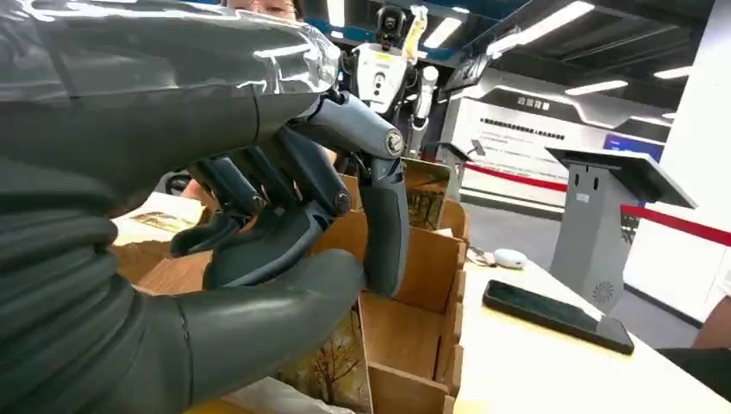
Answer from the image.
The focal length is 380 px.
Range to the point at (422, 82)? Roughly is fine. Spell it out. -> Seven feet
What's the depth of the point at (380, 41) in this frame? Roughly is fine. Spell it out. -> Seven feet
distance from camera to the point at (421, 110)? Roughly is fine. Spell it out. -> Seven feet
